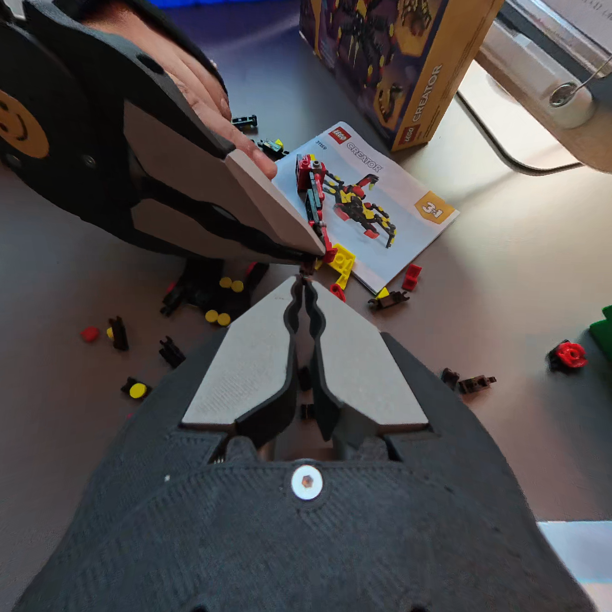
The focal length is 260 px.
* **depth reading for the spot at pixel (83,603):** 0.04 meters
* **closest between the spot at pixel (333,171) and the spot at pixel (414,330):** the spot at pixel (414,330)
* **the spot at pixel (571,389) camera distance:** 0.16 meters
* **sensor-to-spot at pixel (215,178) distance:** 0.11 meters
* **estimated depth of the spot at pixel (251,229):** 0.14 meters
* **the spot at pixel (564,34) distance from viewpoint:** 0.16 meters
